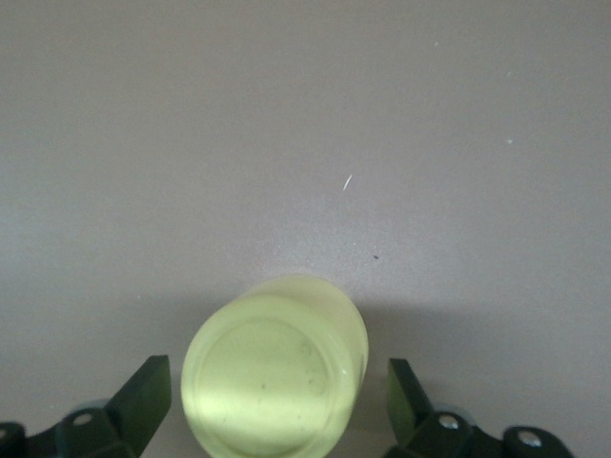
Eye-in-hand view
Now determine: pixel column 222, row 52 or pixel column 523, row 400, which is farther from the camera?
pixel column 222, row 52
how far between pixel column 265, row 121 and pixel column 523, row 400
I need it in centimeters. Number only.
20.0
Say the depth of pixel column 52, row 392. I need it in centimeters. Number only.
20.6
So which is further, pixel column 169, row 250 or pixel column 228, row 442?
pixel column 169, row 250
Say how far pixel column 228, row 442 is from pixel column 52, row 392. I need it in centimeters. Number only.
15.0
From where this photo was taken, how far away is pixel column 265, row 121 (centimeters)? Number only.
21.9
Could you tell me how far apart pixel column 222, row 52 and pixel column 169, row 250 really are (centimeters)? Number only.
12.4
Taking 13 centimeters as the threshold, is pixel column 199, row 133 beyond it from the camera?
Yes.
